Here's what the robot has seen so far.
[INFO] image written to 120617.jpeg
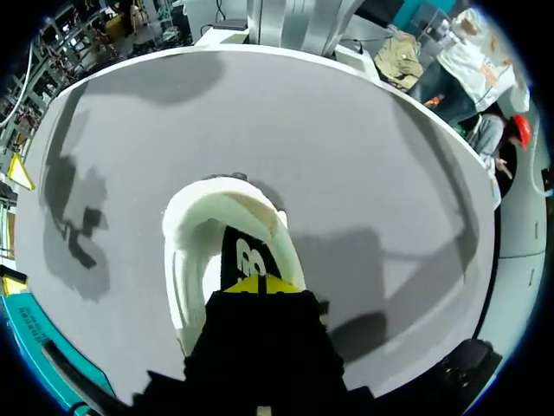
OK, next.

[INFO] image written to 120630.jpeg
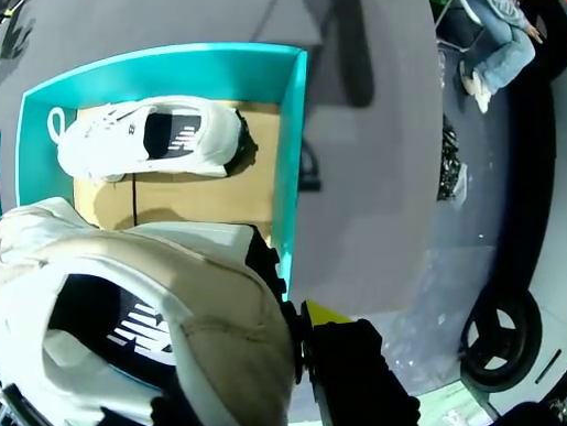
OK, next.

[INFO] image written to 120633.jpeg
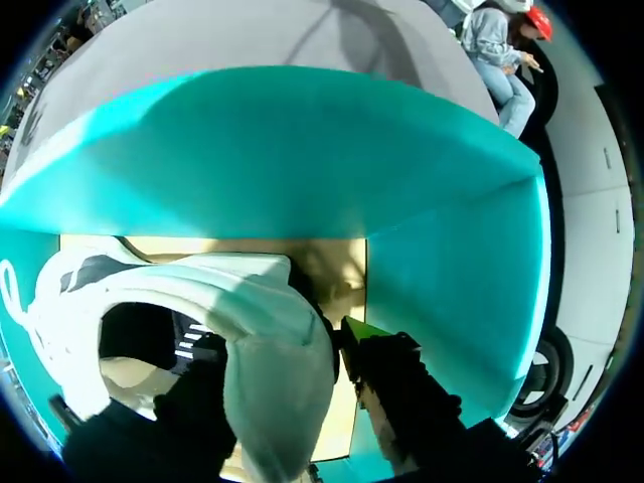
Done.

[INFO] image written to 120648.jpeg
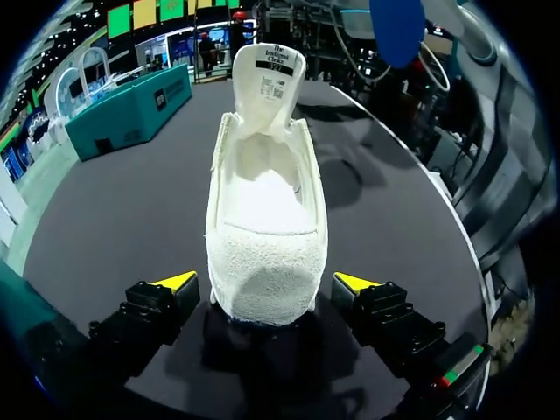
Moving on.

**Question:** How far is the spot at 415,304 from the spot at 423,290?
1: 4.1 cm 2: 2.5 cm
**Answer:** 2

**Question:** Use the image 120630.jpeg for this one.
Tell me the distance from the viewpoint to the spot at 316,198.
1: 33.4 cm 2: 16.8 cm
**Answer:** 1

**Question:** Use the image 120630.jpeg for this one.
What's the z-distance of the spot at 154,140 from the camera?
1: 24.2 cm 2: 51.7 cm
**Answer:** 1

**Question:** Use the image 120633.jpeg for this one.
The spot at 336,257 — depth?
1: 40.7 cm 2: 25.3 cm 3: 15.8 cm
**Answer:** 3

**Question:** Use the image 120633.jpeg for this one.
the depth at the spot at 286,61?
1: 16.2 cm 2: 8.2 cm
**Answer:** 1

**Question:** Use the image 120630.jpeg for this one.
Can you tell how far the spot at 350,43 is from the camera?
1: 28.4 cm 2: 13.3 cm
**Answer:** 1

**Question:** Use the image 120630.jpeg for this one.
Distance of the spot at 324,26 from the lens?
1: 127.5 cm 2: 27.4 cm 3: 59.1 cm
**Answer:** 2

